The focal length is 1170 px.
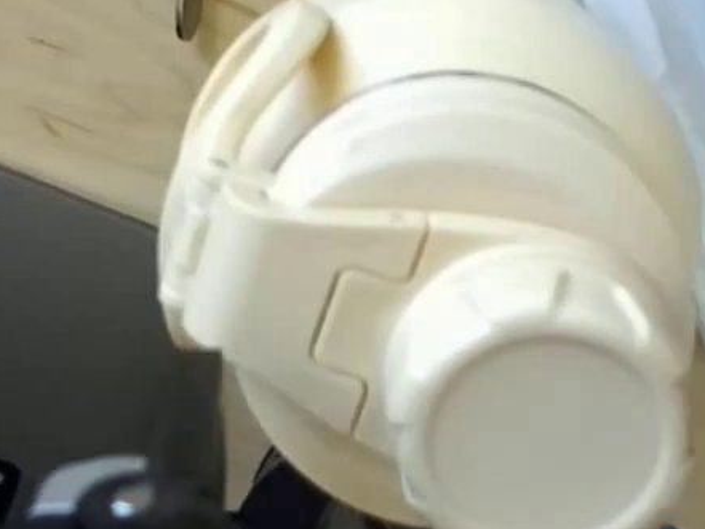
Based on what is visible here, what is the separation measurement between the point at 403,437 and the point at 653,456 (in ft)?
0.11

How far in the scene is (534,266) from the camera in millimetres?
156

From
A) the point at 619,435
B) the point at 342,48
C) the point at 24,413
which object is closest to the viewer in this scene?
the point at 619,435

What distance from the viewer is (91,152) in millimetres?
407

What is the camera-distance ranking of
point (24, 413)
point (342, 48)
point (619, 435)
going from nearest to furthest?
point (619, 435) → point (342, 48) → point (24, 413)

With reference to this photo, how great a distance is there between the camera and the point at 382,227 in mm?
163

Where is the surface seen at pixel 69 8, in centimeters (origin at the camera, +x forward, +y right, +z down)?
(39.0, -9.5, -8.6)

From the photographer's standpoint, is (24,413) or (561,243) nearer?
(561,243)

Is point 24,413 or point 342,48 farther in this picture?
point 24,413

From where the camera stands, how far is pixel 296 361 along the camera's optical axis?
0.17m

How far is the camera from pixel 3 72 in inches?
15.67

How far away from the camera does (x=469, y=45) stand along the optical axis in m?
0.19

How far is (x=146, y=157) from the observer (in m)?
0.41

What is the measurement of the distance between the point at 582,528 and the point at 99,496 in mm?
72

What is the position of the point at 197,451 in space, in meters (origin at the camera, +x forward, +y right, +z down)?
(0.133, -0.018, 0.021)

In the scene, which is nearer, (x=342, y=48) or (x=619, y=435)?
(x=619, y=435)

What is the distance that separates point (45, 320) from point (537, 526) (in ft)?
0.96

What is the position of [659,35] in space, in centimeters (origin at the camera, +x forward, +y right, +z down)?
(37.9, 9.7, -7.3)

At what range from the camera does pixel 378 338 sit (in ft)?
0.55

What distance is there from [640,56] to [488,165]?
0.23 meters

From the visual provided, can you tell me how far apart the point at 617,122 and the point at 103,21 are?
0.25m

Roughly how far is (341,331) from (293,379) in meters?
0.01

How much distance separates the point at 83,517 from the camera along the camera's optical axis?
11.4 centimetres
